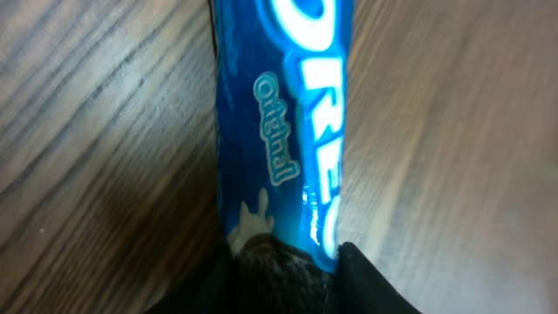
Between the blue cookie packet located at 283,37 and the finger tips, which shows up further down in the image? the finger tips
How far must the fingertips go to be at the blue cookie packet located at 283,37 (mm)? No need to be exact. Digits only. 69
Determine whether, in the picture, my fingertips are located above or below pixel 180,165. below
